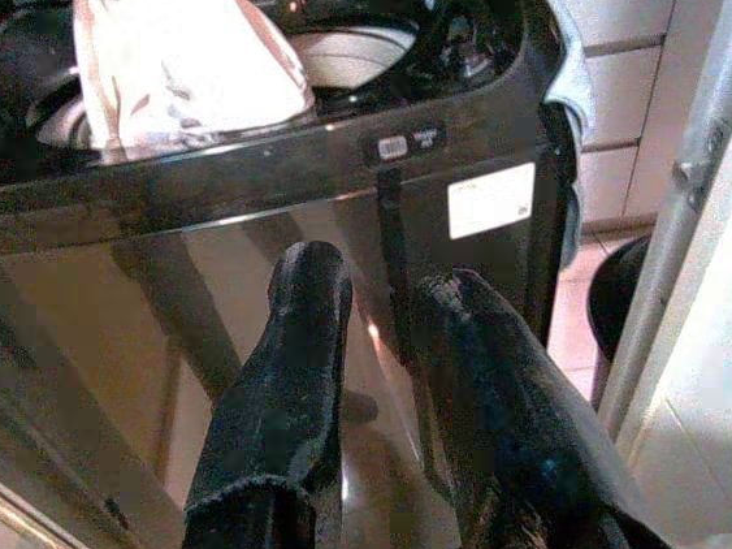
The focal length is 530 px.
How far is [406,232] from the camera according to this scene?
1.365 feet

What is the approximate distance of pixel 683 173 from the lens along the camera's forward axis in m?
0.35

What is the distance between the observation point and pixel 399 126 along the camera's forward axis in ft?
1.21

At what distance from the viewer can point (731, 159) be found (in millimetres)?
313

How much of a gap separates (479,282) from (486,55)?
0.37 m

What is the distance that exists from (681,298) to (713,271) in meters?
0.04

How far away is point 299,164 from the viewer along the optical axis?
0.38m

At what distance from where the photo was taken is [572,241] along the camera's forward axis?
476mm

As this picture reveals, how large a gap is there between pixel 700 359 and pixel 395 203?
0.25 m

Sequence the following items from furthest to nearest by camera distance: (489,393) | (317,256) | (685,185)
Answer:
1. (685,185)
2. (317,256)
3. (489,393)

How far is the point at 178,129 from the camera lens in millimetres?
415

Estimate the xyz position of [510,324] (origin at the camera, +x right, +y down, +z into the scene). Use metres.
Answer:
(0.020, 0.007, 0.076)

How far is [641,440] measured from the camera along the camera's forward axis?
506 millimetres

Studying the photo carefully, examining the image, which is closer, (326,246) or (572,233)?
(326,246)

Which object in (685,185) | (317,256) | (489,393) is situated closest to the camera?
(489,393)

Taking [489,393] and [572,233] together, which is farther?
[572,233]

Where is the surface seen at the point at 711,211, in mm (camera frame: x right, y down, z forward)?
(219, -40, 339)

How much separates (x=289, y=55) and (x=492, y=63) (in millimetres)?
162

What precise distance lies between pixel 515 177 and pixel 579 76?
83mm

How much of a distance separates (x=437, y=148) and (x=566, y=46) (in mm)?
118

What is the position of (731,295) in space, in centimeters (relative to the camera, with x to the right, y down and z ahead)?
(23.8, 1.4, 35.1)

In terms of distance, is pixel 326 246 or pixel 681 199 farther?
pixel 681 199

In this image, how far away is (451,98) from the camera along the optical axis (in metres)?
0.36
